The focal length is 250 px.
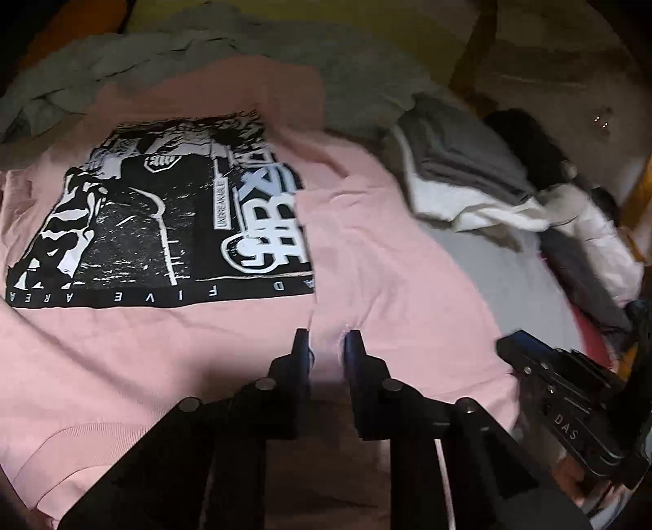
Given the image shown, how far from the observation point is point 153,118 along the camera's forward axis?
27.0 cm

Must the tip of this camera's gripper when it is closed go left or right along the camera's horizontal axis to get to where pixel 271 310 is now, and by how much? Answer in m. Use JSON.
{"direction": "left", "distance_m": 0.027}

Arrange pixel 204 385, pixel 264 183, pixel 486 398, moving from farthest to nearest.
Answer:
pixel 264 183
pixel 486 398
pixel 204 385

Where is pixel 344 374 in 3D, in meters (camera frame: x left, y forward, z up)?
(-0.009, 0.111, -0.048)

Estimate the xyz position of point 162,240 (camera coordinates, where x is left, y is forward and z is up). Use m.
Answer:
(0.099, 0.130, 0.020)

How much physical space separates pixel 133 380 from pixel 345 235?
0.155 m

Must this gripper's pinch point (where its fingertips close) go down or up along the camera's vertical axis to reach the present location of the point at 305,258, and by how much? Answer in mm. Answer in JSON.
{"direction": "up", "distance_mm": 44}

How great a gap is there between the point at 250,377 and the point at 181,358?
0.032m

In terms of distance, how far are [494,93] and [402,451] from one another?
130.3 centimetres

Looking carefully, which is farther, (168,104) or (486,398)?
(168,104)

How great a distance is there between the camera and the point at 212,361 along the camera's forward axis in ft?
0.318

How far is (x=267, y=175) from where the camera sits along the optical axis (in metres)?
0.209

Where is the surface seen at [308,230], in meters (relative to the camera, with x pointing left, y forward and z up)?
(0.011, 0.170, 0.028)

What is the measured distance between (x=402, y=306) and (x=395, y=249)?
0.159 feet

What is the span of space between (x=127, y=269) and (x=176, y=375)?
69mm

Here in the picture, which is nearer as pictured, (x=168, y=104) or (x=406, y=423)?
(x=406, y=423)

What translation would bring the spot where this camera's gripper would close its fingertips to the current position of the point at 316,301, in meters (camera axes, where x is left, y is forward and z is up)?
(0.004, 0.004, 0.019)

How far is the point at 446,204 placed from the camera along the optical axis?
234 mm

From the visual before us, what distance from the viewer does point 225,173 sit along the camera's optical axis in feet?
0.651

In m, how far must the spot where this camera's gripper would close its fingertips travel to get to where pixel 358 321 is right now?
0.021

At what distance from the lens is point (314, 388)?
4.10 inches

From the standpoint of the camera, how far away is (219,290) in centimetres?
12.2

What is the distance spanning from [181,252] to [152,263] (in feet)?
0.064

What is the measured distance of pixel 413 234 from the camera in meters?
0.193

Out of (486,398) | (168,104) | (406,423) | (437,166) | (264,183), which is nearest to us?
(406,423)

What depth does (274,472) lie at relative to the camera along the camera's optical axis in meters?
0.074

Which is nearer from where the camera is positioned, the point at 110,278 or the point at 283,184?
the point at 110,278
